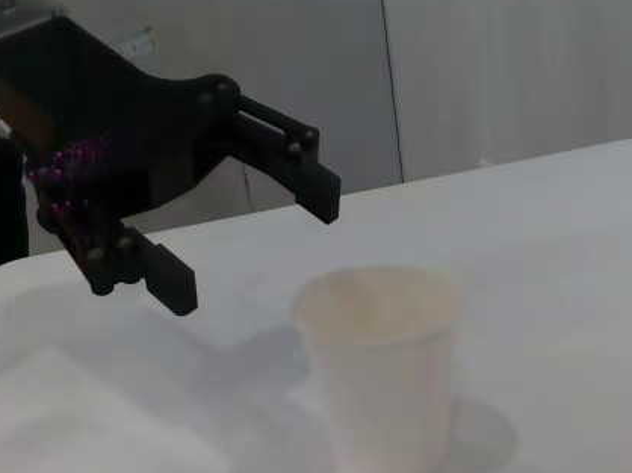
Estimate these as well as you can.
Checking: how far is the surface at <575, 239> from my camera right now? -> ~24.9 in.
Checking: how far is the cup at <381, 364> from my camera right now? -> ~14.6 in.
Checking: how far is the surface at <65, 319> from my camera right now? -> ~24.1 in.
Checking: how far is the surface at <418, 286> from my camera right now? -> ~16.3 in.
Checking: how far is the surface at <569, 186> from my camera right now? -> ~28.5 in.
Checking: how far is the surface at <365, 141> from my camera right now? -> ~71.8 in.
